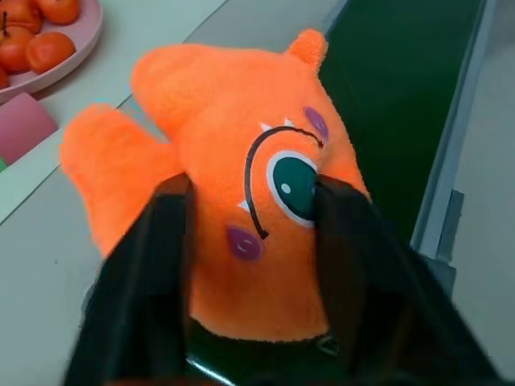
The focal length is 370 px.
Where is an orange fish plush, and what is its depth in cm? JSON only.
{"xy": [250, 123], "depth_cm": 10.2}
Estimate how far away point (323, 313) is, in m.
0.093
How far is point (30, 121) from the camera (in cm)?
27.9
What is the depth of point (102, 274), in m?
0.069
